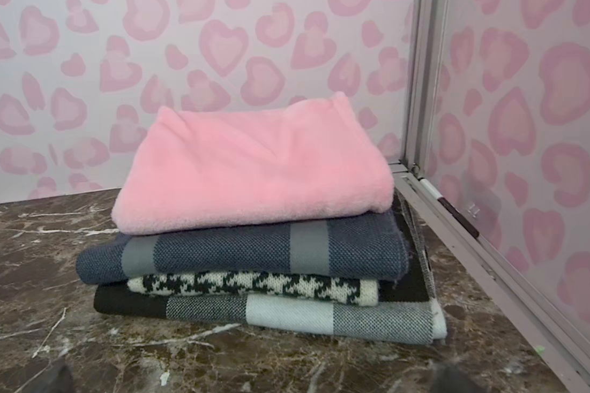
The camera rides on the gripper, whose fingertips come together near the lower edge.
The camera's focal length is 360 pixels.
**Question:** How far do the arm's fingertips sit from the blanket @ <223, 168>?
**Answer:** 241 mm

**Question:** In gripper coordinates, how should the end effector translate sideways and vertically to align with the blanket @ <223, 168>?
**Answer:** left by 26 mm, then down by 50 mm

